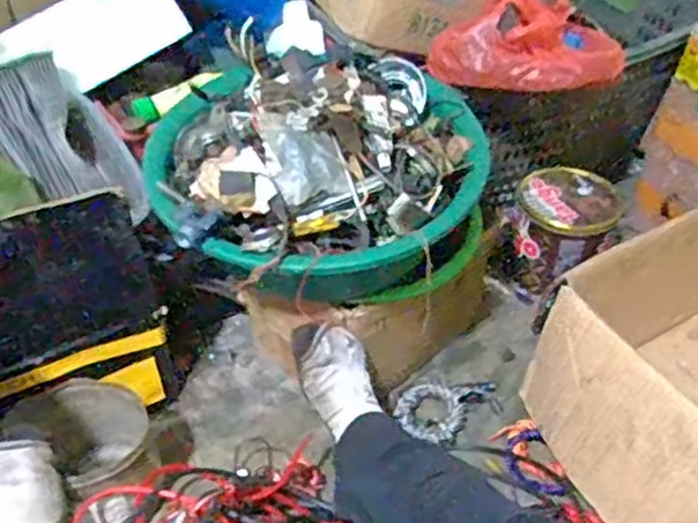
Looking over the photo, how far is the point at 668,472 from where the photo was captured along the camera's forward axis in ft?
2.308

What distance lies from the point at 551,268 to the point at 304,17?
0.481m

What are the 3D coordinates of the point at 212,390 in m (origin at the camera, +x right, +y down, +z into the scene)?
(-0.183, 0.175, 0.990)

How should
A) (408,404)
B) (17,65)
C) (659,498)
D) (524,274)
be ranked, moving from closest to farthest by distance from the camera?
1. (659,498)
2. (17,65)
3. (408,404)
4. (524,274)

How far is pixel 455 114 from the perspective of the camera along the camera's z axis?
2.805 feet

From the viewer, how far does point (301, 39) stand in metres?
1.013

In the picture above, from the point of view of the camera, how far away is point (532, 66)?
846mm

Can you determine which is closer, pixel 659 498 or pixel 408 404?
pixel 659 498

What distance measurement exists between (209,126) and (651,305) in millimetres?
649

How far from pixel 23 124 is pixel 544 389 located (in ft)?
2.133

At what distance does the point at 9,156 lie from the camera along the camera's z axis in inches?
31.97

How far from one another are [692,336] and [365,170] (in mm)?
591

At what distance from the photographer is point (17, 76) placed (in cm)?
81.4

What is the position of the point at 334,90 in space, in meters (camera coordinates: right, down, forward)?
(-0.013, -0.166, 0.734)

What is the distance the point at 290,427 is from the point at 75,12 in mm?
581

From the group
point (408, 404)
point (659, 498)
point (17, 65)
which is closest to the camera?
point (659, 498)

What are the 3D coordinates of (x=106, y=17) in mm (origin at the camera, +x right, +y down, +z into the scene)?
(-299, -301, 952)

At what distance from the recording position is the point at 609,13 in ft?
4.211

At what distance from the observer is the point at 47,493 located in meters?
0.702

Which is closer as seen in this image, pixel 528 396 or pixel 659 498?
pixel 659 498

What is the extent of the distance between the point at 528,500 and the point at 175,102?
629 mm

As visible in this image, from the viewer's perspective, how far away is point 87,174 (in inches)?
33.99
